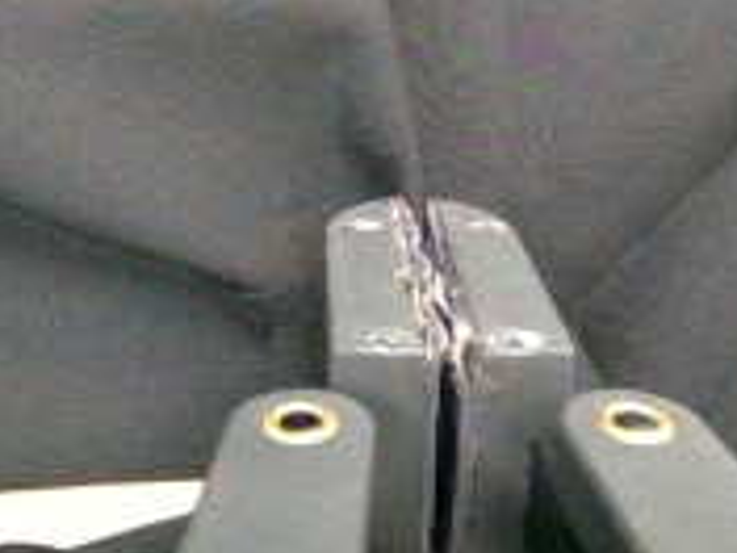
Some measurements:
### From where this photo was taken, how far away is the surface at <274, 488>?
In this image, the depth of the surface at <274, 488> is roughly 6.4 centimeters.

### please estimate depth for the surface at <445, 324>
From the viewpoint of this photo, the surface at <445, 324> is 8.7 centimeters away.

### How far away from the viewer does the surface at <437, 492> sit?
In camera coordinates, the surface at <437, 492> has a depth of 8.6 centimeters.

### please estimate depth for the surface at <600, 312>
In camera coordinates, the surface at <600, 312> has a depth of 13.5 centimeters.

